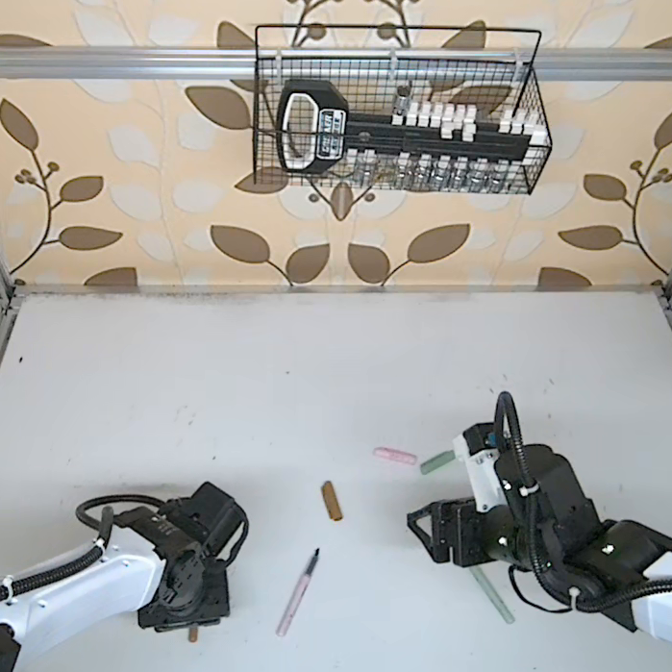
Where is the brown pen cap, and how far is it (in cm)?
(334, 507), 95.7 cm
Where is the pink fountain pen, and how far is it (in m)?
(297, 598), 0.883 m
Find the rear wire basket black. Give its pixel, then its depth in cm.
(341, 107), 83.0 cm
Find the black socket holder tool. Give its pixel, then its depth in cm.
(412, 145), 85.5 cm
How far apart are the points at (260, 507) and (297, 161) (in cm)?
45.7
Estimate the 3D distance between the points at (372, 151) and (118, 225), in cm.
48.0
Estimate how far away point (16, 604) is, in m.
0.487
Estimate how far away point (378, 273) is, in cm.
123.9
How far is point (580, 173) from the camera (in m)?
1.089
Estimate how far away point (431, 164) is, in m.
0.891
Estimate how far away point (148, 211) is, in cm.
113.8
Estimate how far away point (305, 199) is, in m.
1.121
